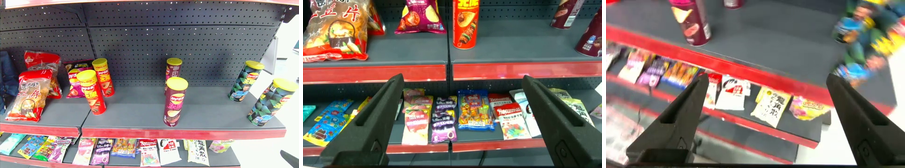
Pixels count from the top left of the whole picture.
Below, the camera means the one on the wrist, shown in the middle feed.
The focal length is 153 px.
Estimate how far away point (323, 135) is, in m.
0.695
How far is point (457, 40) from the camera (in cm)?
41.8
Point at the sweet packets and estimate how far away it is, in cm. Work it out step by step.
Pixel: (476, 110)
Opposite edges: (458, 110), (490, 110)
Span in pixels = 490 - 458 = 32 px
True span: about 15.1 cm
Distance from the camera = focal length * true span / span in pixels = 153 * 15.1 / 32 = 72.2 cm
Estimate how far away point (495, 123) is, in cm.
71.3
